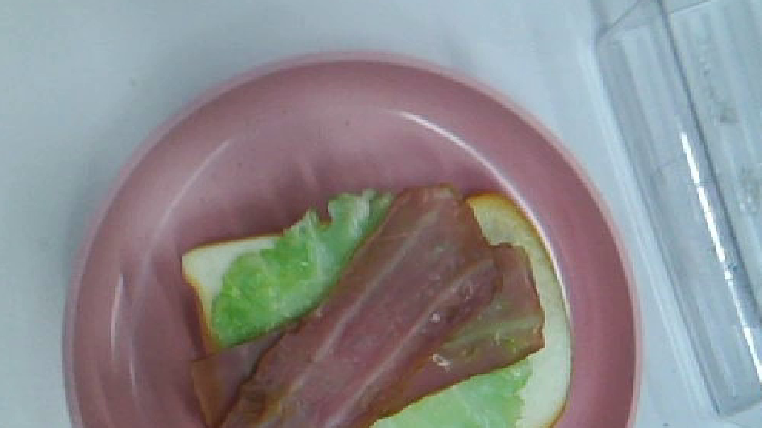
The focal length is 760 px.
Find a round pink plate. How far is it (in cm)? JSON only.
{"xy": [302, 131], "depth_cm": 28.2}
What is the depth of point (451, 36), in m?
0.30
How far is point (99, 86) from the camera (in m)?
0.27
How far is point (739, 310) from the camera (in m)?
0.29
